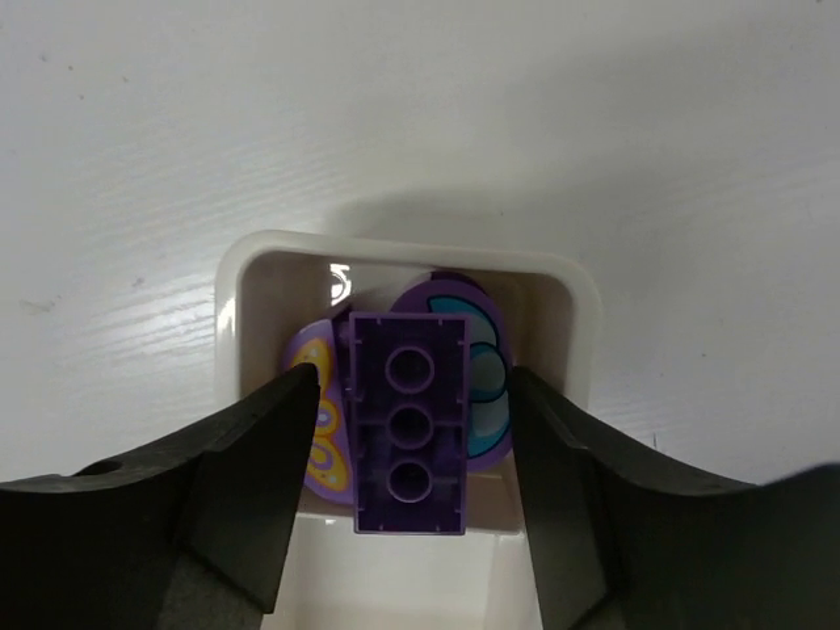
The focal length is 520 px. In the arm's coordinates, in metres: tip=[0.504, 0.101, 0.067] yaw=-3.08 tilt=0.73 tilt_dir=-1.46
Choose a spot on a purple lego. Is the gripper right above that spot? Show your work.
Purple lego: pixel (408, 423)
Going straight down, the gripper lands at: (411, 377)
Error right in the image ≈ 0.000 m
Error up in the image ≈ -0.009 m
Image right, in the arm's axes = (cos(yaw), sin(yaw)) = (cos(-3.08), sin(-3.08)) = (-0.998, -0.062)
Image up, in the arm's axes = (-sin(yaw), cos(yaw)) = (0.062, -0.998)
Move = error right · image right + error up · image up = 0.000 · (-0.998, -0.062) + (-0.009) · (0.062, -0.998) = (-0.001, 0.009) m
Goal = tip + move = (0.504, 0.101) + (-0.001, 0.009) = (0.503, 0.110) m
Distance to move = √((-0.001)² + 0.009²) = 0.009 m
Lined up (within 0.02 m)? 0.009 < 0.02, so yes
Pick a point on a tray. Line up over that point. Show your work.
Tray: pixel (394, 250)
Going straight down, the gripper lands at: (411, 377)
Error right in the image ≈ -0.003 m
Error up in the image ≈ 0.037 m
Image right, in the arm's axes = (cos(yaw), sin(yaw)) = (cos(-3.08), sin(-3.08)) = (-0.998, -0.062)
Image up, in the arm's axes = (-sin(yaw), cos(yaw)) = (0.062, -0.998)
Move = error right · image right + error up · image up = -0.003 · (-0.998, -0.062) + 0.037 · (0.062, -0.998) = (0.005, -0.037) m
Goal = tip + move = (0.504, 0.101) + (0.005, -0.037) = (0.509, 0.064) m
Distance to move = √(0.005² + (-0.037)²) = 0.037 m
Lined up before moving (within 0.02 m)? 0.037 ≥ 0.02, so no
